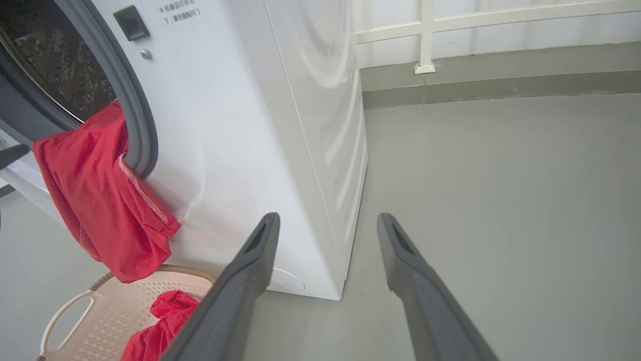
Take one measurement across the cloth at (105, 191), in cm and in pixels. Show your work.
True size ≈ 23.3 cm
Edge pixels: (75, 129), (147, 275)
Size in the image = √((147 - 75)² + (275 - 129)²) = 163 px
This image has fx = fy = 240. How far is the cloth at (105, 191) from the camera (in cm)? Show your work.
Distance = focal length · true size / size in the image = 240 · 23.3 / 163 = 34.3 cm
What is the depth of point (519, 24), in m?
0.75
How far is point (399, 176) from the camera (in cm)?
59.5
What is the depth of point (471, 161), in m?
0.59
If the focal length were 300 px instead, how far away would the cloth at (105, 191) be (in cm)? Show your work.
Distance = focal length · true size / size in the image = 300 · 23.3 / 163 = 42.9 cm
